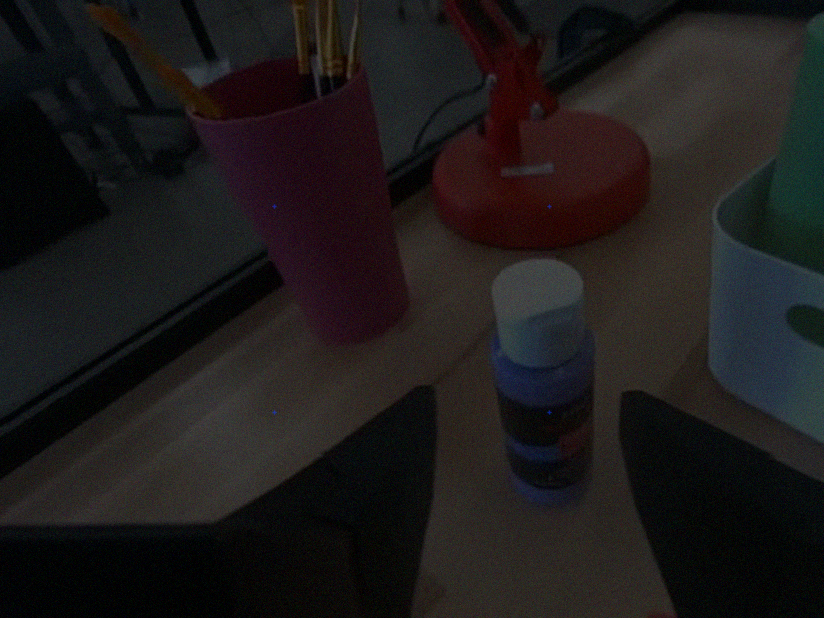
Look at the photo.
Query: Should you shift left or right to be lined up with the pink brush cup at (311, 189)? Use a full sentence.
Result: For alignment with the pink brush cup at (311, 189), the direction of travel is left.
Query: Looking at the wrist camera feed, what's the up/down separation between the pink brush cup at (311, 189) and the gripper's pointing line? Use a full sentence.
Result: Looking through the wrist camera, the vertical separation between the gripper's forward line and the pink brush cup at (311, 189) is 2.5 centimeters up.
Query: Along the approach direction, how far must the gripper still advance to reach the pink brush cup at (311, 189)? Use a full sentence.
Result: The axial distance from the jaws to the pink brush cup at (311, 189) is 14.1 centimeters.
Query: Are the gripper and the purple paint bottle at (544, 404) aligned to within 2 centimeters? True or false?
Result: false
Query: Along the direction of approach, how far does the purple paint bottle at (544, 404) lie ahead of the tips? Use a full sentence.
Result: In the pointing direction, the distance still to close between the jaws and the purple paint bottle at (544, 404) is 5.5 centimeters.
